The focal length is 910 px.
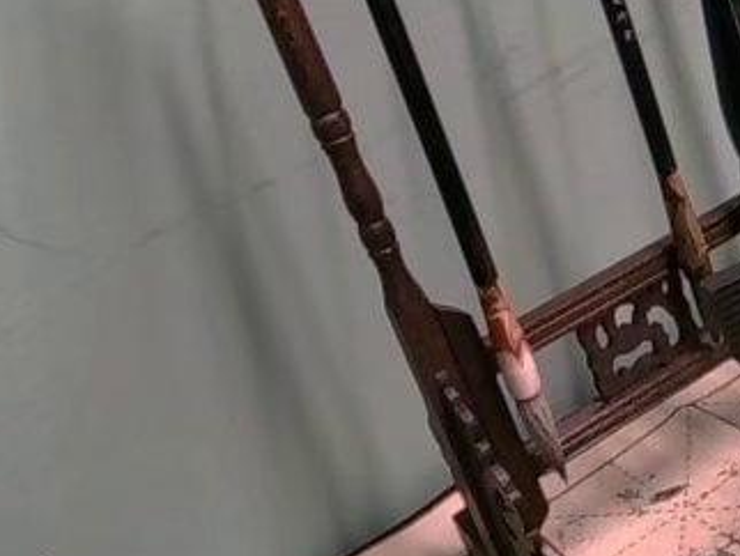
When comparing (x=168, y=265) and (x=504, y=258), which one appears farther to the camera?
(x=504, y=258)

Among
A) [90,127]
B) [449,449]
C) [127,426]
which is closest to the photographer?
[449,449]

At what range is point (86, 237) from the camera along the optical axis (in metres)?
0.359

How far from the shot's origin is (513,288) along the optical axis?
0.422 meters

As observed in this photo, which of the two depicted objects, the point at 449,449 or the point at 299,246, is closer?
the point at 449,449

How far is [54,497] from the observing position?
383 millimetres

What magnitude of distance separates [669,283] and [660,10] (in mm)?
160

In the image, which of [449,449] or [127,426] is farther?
[127,426]

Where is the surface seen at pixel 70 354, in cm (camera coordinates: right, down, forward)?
(-12.1, 3.1, 37.0)

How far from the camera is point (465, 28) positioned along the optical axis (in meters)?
0.386

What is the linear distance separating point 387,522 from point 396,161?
16.6 centimetres

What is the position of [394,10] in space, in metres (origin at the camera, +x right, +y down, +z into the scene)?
(0.008, -0.084, 0.278)

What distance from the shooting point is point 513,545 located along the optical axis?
0.282 m

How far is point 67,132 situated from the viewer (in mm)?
346

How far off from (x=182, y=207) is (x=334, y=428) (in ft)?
0.398

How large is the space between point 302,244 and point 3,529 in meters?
0.168

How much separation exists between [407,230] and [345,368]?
0.220 ft

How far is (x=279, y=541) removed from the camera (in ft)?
1.373

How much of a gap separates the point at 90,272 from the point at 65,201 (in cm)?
3.1

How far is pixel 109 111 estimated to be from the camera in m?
0.349

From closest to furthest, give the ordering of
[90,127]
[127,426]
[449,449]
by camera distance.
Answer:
[449,449], [90,127], [127,426]

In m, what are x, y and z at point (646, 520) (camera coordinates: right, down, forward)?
(0.090, 0.078, 0.309)

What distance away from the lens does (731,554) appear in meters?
0.289
